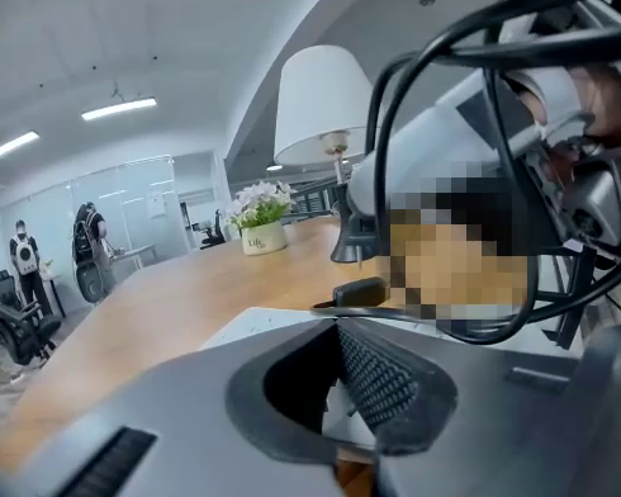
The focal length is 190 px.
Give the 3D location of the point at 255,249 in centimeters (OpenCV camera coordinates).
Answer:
(-15.1, 0.3, 52.6)

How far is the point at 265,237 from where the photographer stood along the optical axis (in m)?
0.520

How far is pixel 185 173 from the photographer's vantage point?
11.572 feet

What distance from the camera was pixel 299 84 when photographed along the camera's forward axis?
0.732ft

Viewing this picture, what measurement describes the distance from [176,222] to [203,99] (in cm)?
237.6

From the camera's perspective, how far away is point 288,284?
300 millimetres

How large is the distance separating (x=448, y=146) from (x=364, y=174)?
0.042m

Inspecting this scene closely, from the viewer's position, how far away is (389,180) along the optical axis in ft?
0.261

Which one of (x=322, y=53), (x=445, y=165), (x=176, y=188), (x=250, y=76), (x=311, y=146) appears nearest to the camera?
(x=445, y=165)

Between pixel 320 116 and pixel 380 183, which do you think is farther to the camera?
pixel 320 116

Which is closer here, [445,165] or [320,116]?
[445,165]

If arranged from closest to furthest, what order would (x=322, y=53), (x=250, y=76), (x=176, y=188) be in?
(x=322, y=53)
(x=250, y=76)
(x=176, y=188)

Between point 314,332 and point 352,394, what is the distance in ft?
0.116

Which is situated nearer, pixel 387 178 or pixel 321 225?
pixel 387 178

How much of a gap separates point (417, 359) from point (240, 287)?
32.3 cm

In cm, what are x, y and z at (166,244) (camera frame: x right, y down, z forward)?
(-267.6, -2.2, 323.0)

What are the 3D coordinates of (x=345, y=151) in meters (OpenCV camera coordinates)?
(0.063, -0.186, 0.332)

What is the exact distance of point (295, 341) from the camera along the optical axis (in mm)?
68

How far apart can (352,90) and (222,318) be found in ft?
1.164

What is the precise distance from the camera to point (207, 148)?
10.978 ft

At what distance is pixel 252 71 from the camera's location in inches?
64.43

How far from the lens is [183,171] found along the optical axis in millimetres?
3490

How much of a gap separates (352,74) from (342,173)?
0.167 meters
